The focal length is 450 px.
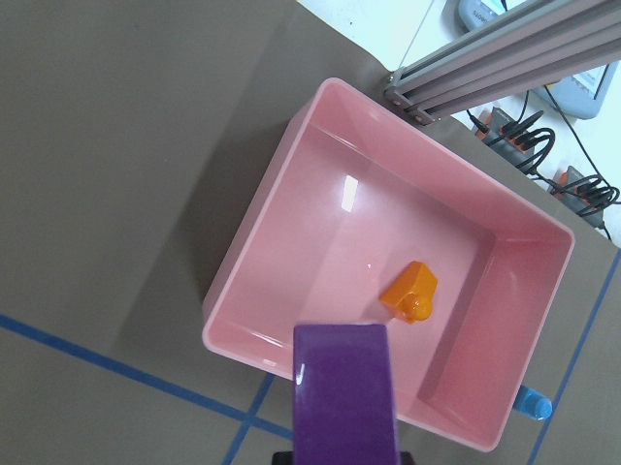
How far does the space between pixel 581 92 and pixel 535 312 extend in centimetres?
43.2

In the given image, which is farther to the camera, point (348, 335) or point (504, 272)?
point (504, 272)

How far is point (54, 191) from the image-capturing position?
399mm

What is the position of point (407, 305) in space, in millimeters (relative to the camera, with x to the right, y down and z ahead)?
(104, 76, 487)

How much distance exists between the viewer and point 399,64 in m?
0.634

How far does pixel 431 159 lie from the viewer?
0.444 m

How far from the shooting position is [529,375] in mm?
599

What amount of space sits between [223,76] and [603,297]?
1.950ft

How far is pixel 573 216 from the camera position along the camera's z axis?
61.9 centimetres

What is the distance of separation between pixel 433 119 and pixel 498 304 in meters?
0.226

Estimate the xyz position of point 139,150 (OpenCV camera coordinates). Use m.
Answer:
(-0.160, -0.079, 0.422)

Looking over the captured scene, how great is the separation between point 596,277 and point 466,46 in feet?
1.417

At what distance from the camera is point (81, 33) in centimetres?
40.2

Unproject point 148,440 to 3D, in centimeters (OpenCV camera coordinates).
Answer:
(-15.6, 19.8, 43.4)

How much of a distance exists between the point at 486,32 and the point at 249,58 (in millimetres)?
224

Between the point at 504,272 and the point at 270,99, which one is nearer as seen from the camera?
the point at 270,99

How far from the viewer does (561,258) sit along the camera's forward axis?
482 millimetres

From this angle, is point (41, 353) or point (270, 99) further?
point (270, 99)

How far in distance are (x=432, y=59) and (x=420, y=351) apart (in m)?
0.324

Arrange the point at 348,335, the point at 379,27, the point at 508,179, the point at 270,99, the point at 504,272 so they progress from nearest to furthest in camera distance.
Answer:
the point at 348,335 → the point at 270,99 → the point at 504,272 → the point at 508,179 → the point at 379,27

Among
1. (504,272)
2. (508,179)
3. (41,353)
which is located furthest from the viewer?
(508,179)

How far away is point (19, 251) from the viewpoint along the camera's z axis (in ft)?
1.284

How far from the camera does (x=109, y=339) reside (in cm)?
41.9
